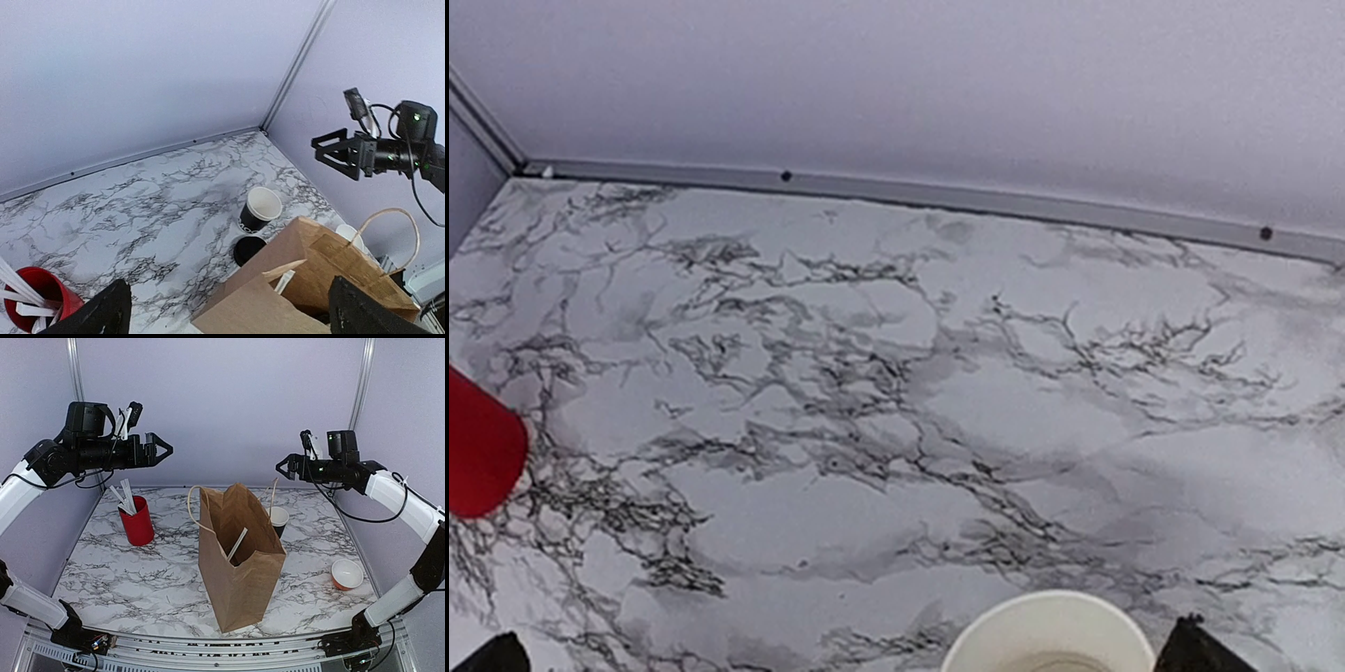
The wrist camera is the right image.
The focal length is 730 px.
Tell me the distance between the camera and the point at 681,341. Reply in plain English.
Roughly 0.56 m.
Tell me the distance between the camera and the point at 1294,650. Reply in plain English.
Roughly 0.32 m.
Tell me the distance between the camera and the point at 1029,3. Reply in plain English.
Roughly 0.41 m.
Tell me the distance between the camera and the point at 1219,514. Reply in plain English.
Roughly 0.38 m.
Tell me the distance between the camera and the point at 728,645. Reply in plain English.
Roughly 0.41 m.
